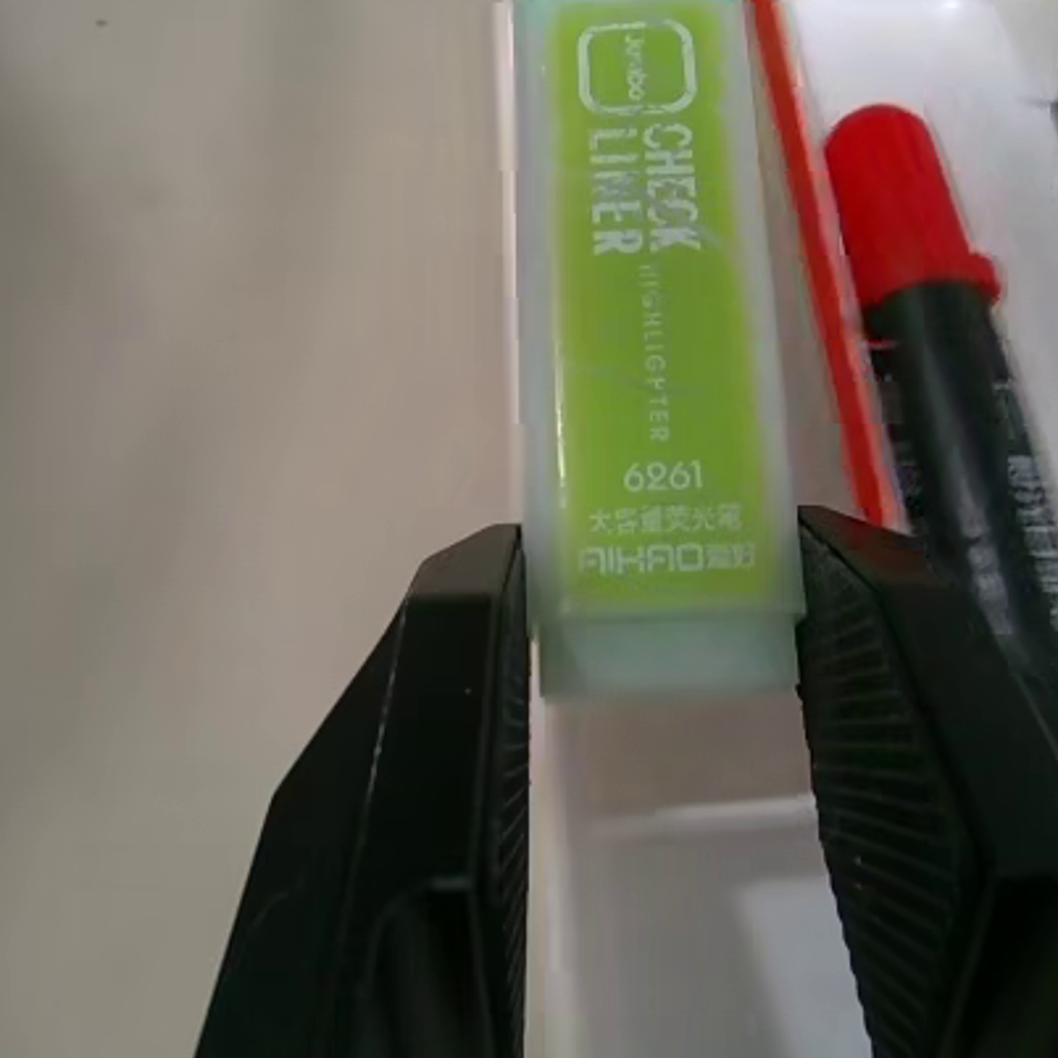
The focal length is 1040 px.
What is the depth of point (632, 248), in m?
0.095
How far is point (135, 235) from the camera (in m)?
0.146
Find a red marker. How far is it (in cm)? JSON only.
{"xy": [930, 338], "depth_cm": 13.7}
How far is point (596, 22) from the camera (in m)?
0.102
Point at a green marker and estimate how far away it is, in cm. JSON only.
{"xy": [654, 285], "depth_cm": 9.4}
